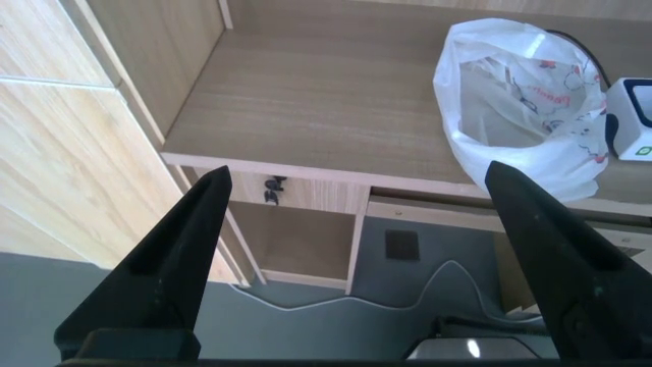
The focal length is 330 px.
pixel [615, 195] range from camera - 467 millimetres
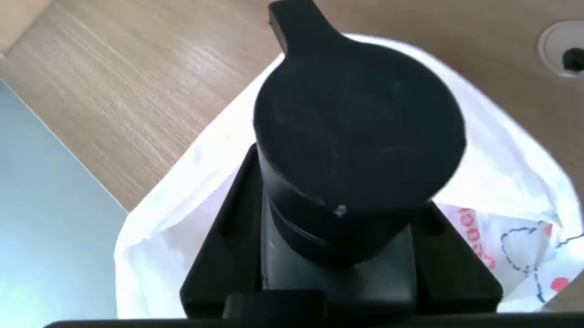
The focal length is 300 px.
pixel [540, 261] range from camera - 191 millimetres
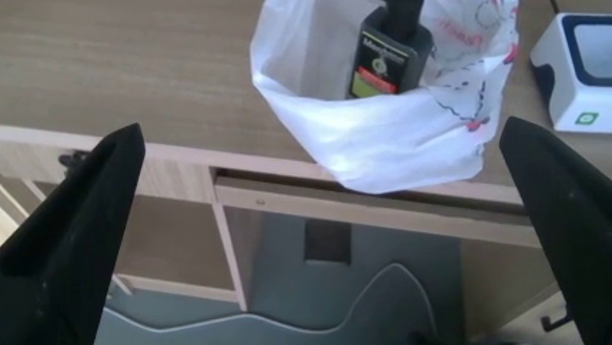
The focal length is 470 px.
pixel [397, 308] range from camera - 1101 millimetres
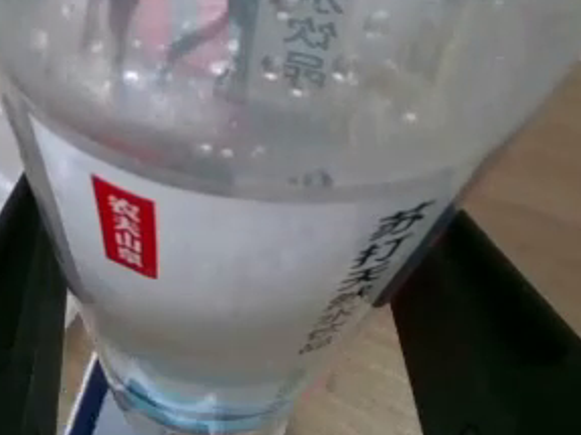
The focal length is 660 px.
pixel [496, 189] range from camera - 423 millimetres
